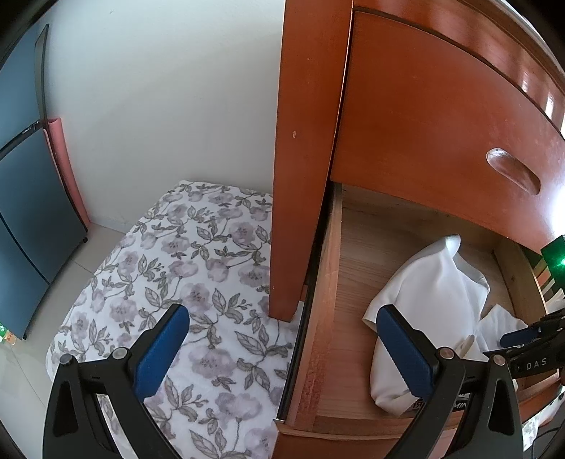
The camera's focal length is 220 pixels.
Question: In this image, is the spot at x=313, y=60 over 0.08 m away from the camera? Format: JSON
Answer: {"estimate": true}

Question: Along the viewing direction, how far away is the open drawer at x=327, y=301, in m? Format: JSON
Answer: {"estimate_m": 0.140}

Question: Could you work out the distance between the floral-printed mattress at x=181, y=269 and the open drawer at x=327, y=301, in m? Format: JSON
Answer: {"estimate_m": 0.378}

Question: Estimate the distance from the camera to the floral-printed mattress at x=181, y=269. In m, please. Format: JSON
Answer: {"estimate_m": 0.427}

Question: Depth ordering question: the spot at x=272, y=144 in front of the spot at x=398, y=125 relative to the camera? Format: JSON
Answer: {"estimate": false}

Question: What's farther from the viewpoint: the spot at x=160, y=140 or the spot at x=164, y=415? Format: JSON
Answer: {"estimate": "spot at x=160, y=140"}

